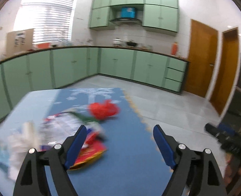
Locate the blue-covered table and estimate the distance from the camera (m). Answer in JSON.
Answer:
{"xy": [122, 157], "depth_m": 0.193}

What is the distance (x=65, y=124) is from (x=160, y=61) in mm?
2137

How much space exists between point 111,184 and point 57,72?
1831 millimetres

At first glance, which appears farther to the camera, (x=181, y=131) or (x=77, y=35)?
(x=77, y=35)

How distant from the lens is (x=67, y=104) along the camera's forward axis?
0.354 m

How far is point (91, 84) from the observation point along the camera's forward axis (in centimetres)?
199.9

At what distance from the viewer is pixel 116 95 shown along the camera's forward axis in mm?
465

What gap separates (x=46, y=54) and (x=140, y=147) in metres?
1.729

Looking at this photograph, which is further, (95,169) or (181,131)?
(181,131)

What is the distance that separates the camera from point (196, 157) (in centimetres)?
5.2

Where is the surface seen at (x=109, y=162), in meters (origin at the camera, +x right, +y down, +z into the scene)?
(-0.023, 0.133, 0.178)

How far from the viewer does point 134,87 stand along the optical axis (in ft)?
6.857

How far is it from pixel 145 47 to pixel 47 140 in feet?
7.830

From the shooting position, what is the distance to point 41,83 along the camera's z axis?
1232 mm

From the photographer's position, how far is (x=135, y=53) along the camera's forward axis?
2.067 meters

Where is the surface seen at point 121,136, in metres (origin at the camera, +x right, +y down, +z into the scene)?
(0.004, 0.100, 0.250)

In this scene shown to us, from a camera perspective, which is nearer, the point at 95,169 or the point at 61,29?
the point at 95,169

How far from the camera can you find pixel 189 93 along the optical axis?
2.220 m

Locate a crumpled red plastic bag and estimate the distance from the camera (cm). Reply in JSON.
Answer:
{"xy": [104, 109], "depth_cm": 29.7}
